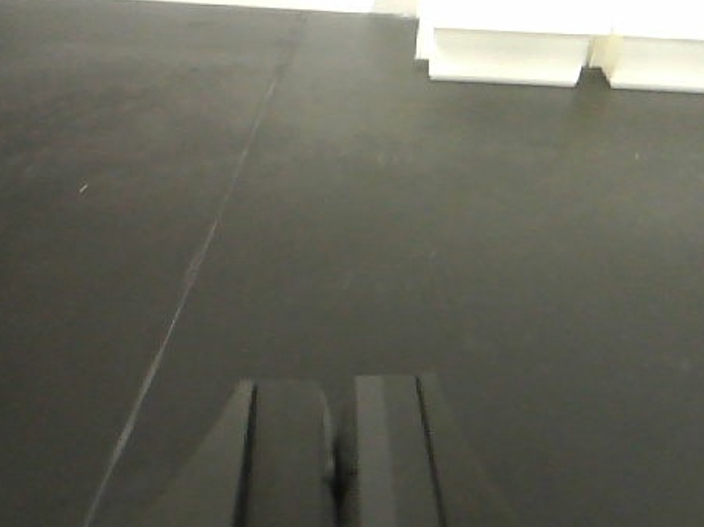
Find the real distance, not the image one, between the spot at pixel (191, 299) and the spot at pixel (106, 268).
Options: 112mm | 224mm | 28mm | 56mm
56mm
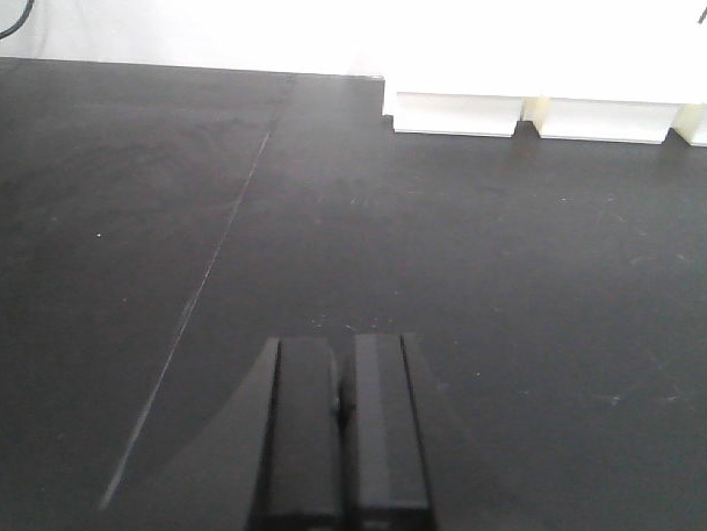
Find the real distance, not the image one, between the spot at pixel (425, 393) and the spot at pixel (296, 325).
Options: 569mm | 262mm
262mm
